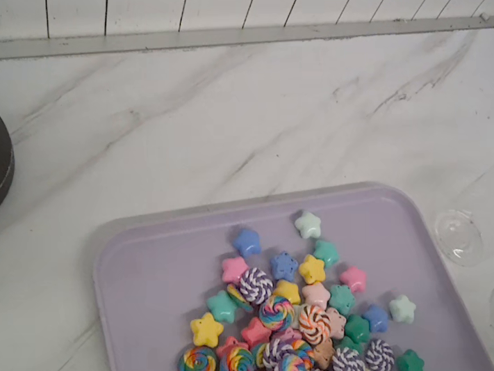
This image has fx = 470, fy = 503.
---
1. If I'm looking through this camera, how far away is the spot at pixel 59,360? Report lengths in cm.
Approximately 29.5 cm
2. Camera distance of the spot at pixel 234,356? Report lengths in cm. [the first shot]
Approximately 31.0 cm
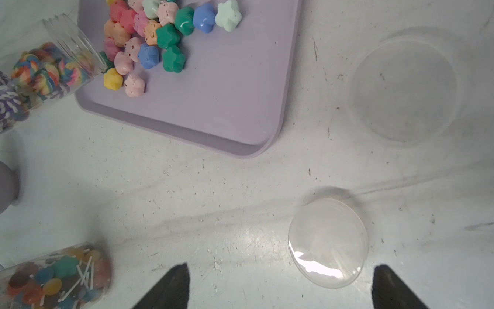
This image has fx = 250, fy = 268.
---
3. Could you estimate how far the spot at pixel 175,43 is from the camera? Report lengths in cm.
Approximately 24.7 cm
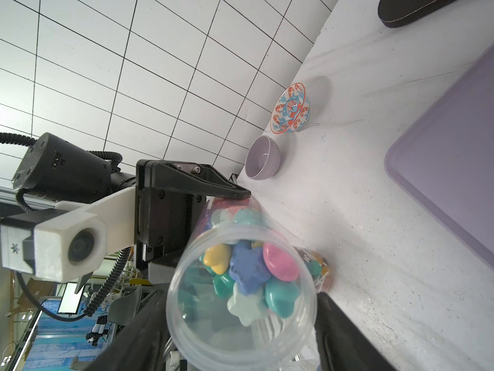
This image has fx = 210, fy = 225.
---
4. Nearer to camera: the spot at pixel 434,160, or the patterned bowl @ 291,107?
The spot at pixel 434,160
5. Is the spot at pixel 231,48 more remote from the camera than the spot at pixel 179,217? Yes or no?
Yes
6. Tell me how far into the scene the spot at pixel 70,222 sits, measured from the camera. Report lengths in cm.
Approximately 12.0 cm
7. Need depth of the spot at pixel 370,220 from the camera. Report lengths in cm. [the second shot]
Approximately 16.4 cm
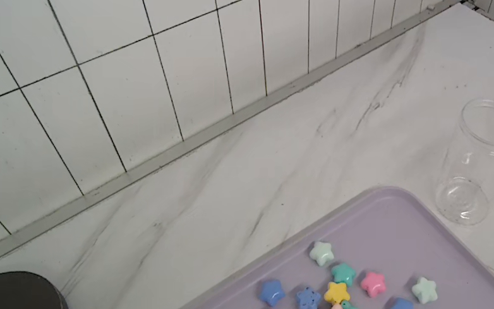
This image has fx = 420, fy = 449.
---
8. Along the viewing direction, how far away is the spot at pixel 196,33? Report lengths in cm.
Approximately 48.4 cm
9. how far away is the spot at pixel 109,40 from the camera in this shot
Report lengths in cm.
Approximately 43.7 cm
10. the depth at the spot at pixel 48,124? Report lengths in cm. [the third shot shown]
Approximately 54.8 cm
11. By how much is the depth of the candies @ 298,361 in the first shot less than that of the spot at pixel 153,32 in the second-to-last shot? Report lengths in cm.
19.8 cm
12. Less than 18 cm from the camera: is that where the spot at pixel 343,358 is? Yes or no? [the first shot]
No
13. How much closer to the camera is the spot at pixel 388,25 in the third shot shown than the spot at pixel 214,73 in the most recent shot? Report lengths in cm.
15.0 cm
